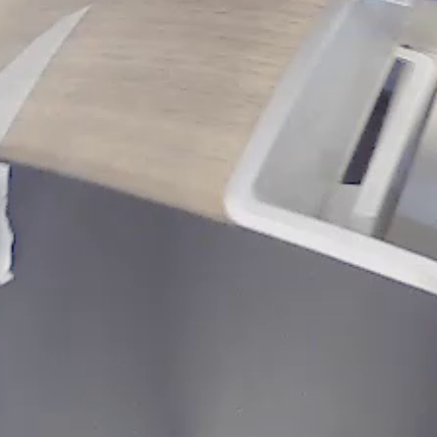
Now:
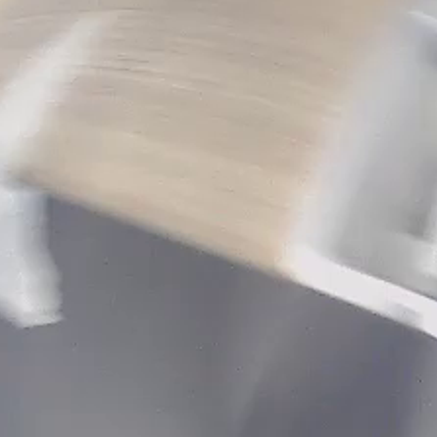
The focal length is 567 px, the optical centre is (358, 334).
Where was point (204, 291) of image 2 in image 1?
[154, 236]
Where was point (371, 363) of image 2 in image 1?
[309, 294]
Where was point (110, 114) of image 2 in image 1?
[77, 91]
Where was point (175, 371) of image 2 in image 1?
[127, 312]
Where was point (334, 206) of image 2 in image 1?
[272, 152]
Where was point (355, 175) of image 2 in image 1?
[293, 124]
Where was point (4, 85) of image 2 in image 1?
out of view
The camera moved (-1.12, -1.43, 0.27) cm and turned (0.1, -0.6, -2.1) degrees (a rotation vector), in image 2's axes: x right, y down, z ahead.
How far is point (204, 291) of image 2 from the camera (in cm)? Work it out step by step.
In image 1: (154, 236)
Lens distortion: too large to triangulate
Depth: about 11.3 cm
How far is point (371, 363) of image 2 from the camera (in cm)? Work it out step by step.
In image 1: (309, 294)
Lens distortion: small
Corrected for the turn = (309, 294) rotated by (-0.1, 0.6, 2.1) degrees = (316, 293)
Parallax in y = 293 - 363 = -70 px
Pixels from centre = 293 - 334 = -41 px
Depth = (focal length * move down - pixels from centre * move ahead) / parallax = (567 * (-1.43) - (-41) * 0.27) / (-70) = (-810.81 - (-11.07)) / (-70) = -799.74 / (-70) = 11.4 cm
